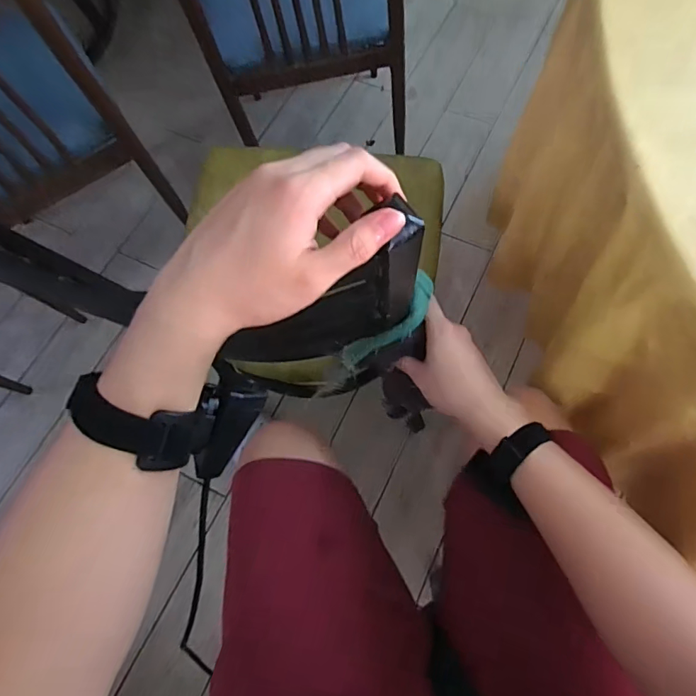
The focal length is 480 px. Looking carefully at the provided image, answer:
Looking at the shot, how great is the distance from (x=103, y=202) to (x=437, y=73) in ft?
3.441

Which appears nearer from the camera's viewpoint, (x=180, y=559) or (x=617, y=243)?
(x=617, y=243)

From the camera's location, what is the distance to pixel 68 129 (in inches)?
35.08

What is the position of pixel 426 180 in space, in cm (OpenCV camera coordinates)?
(13.3, -27.7, 77.5)

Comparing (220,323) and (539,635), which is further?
(539,635)

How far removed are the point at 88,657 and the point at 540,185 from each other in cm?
61.4

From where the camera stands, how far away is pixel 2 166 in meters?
0.912

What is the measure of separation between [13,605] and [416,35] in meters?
1.657

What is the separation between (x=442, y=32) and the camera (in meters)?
1.444

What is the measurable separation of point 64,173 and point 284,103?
715mm

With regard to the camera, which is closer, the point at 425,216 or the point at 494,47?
the point at 425,216

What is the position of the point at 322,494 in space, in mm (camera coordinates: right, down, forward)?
(-23, 151, 514)

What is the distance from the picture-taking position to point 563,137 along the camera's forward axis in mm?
498

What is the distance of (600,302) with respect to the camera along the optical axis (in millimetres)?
441

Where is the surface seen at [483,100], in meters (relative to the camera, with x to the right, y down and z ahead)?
(0.405, -0.727, 1.360)

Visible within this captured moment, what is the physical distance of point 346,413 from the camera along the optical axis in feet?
3.614

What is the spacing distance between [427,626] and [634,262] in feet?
1.370

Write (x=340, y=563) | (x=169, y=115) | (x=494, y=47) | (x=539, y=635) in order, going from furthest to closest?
(x=169, y=115)
(x=494, y=47)
(x=340, y=563)
(x=539, y=635)

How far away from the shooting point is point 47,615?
0.952ft

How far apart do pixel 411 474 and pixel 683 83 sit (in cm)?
85.6

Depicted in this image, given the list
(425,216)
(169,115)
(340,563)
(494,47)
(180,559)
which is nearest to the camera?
(340,563)

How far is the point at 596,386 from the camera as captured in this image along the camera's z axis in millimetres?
524

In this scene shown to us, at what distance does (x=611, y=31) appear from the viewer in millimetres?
425
